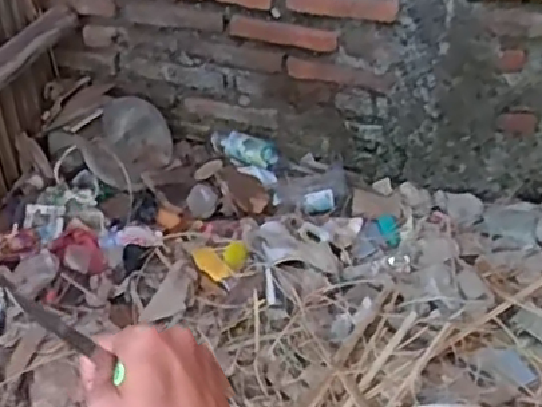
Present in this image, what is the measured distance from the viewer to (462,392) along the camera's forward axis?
4.132ft

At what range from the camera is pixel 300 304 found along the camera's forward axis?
140.5 cm

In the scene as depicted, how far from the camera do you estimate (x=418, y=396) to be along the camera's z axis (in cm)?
123.5

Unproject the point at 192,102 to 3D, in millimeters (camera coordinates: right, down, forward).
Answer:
(-180, -224, 1708)

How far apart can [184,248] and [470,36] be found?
0.654 metres

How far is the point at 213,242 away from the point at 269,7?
1.562 feet

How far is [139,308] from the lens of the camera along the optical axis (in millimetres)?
1350

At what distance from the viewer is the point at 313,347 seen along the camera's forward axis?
127.1 cm

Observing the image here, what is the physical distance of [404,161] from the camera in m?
1.614

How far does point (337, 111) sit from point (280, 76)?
0.139 metres

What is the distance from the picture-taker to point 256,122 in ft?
5.558

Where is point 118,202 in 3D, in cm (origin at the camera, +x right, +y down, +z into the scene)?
(-32.6, -0.1, 160.7)

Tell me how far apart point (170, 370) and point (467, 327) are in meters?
0.989

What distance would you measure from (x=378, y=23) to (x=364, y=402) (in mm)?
691

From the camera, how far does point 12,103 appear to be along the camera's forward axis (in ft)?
5.083

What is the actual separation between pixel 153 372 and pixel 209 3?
4.033 feet

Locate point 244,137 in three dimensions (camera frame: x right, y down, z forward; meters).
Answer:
(-0.063, -0.142, 1.659)

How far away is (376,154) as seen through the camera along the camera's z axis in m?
1.625
